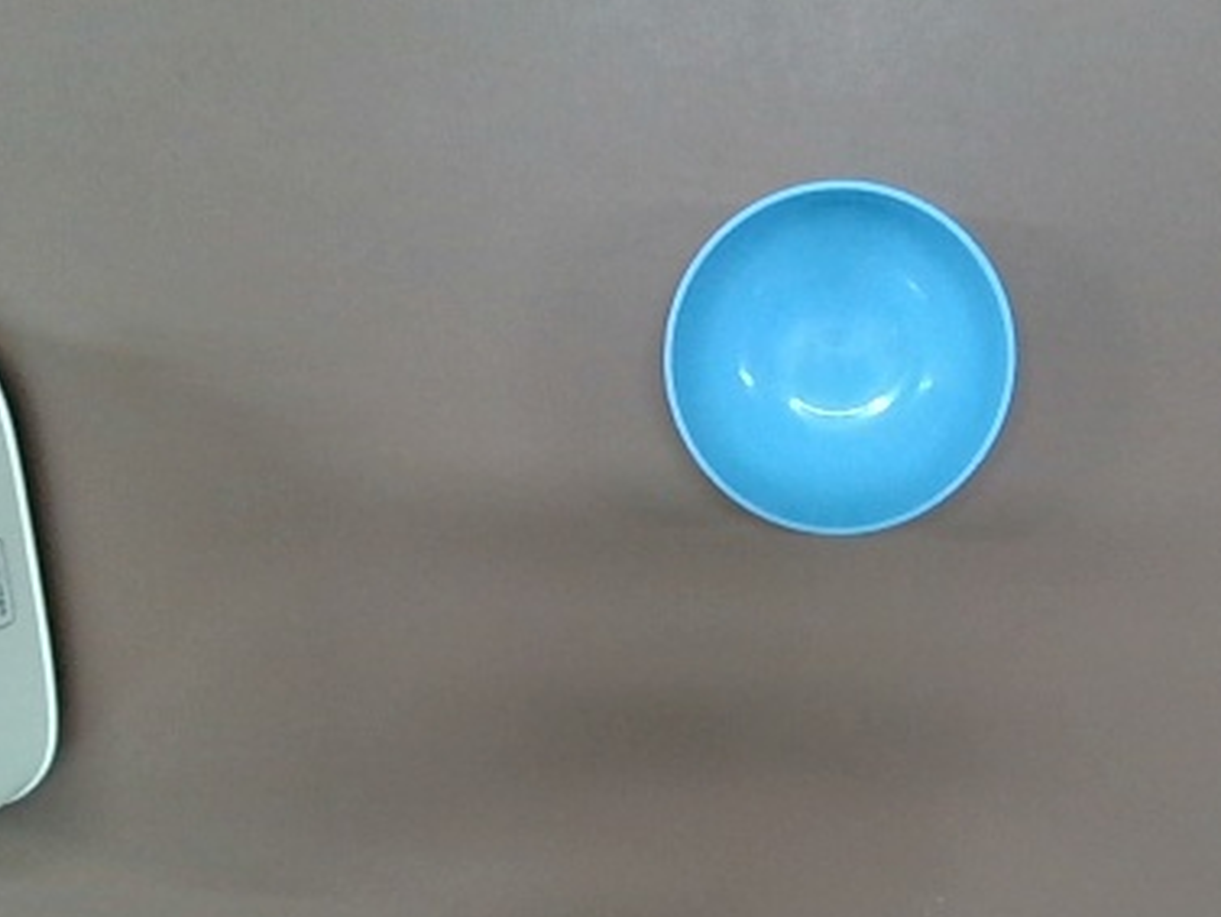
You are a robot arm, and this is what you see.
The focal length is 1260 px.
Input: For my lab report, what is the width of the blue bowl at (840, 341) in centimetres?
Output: About 13.5 cm.
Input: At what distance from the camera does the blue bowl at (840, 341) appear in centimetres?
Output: About 52.2 cm.
